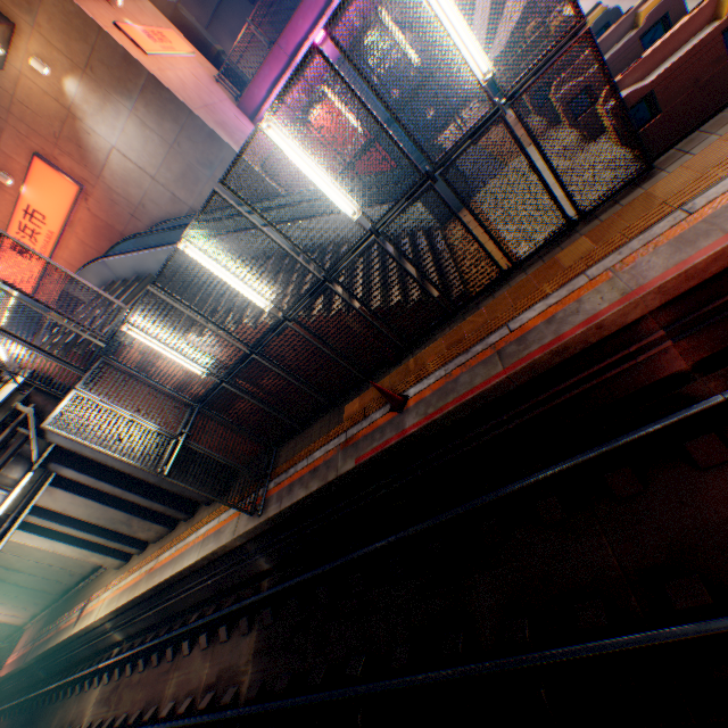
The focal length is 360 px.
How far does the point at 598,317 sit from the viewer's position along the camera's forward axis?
16.8 feet

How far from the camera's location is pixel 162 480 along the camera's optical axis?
1111cm

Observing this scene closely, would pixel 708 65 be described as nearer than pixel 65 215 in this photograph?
Yes

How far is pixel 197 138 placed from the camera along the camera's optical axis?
42.8ft

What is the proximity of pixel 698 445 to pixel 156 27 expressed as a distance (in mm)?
21244

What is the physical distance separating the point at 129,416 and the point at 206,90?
1365 cm

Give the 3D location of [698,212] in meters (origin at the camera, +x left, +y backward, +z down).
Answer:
(-4.50, -4.89, -2.04)

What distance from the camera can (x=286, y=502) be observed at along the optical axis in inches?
336

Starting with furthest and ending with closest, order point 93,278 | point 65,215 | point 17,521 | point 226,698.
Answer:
point 65,215, point 93,278, point 17,521, point 226,698

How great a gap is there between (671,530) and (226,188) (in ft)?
25.7

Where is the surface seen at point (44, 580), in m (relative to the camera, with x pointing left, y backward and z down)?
(16.35, -18.66, 11.11)

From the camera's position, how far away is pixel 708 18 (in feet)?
16.5

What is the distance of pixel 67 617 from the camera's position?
17391mm

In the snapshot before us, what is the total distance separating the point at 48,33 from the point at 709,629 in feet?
65.0

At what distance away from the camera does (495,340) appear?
20.9 feet

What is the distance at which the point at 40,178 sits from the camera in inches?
541

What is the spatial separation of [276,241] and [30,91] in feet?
43.1

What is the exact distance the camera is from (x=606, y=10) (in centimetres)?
768

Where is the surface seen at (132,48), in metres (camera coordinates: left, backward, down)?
(7.55, -11.87, -10.29)

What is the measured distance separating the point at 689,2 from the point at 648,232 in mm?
6873

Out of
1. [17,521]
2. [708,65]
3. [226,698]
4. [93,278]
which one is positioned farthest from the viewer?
[93,278]

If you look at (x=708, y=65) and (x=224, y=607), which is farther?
(x=224, y=607)

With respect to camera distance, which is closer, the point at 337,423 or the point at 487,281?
the point at 487,281
